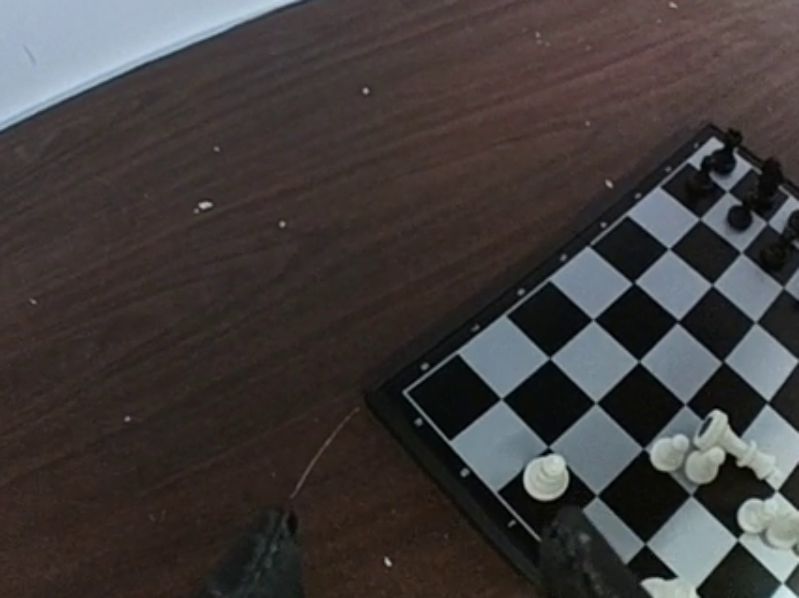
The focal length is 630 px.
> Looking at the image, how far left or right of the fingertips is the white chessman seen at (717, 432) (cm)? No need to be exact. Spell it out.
Thirteen centimetres right
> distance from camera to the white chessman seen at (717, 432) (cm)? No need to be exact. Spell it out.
Twenty-five centimetres
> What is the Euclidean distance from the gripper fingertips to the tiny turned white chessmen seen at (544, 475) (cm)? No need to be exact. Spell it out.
Eighteen centimetres
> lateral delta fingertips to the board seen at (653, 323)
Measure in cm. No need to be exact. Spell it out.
Twelve centimetres right
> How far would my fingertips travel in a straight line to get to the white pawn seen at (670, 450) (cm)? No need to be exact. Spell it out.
Twenty-one centimetres
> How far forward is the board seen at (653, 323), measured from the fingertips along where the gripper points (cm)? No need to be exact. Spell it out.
Nineteen centimetres
